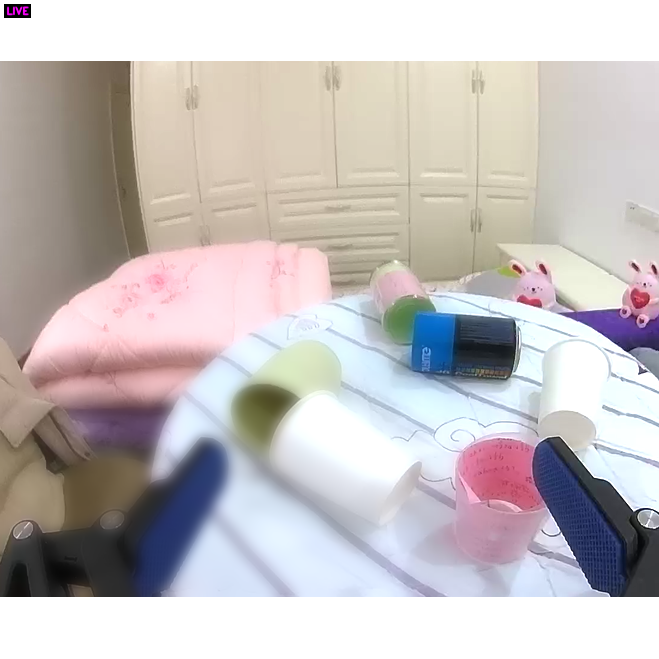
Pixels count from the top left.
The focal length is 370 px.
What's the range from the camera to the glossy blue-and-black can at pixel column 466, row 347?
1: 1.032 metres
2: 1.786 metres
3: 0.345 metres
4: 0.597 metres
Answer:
3
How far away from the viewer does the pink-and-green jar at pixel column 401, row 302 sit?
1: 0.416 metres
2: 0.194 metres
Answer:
1
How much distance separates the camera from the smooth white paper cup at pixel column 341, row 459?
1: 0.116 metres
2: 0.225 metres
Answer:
2
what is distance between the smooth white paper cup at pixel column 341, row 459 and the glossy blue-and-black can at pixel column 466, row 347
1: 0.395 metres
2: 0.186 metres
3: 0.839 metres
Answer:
2
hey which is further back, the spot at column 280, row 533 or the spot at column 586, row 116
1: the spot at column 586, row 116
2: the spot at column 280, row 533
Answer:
1
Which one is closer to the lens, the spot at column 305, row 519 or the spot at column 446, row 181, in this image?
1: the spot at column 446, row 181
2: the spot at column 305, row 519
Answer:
2
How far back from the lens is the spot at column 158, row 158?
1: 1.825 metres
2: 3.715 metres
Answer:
1
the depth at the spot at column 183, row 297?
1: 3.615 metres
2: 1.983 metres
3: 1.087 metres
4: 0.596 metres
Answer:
3
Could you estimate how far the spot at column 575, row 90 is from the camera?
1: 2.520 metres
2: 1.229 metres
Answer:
2
